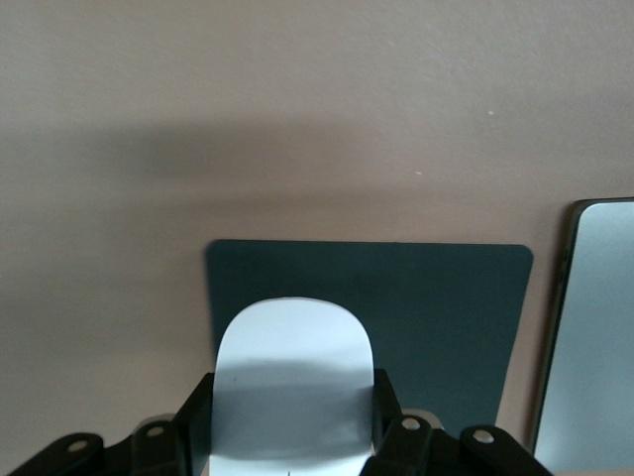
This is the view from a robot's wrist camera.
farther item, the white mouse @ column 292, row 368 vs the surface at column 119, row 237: the surface at column 119, row 237
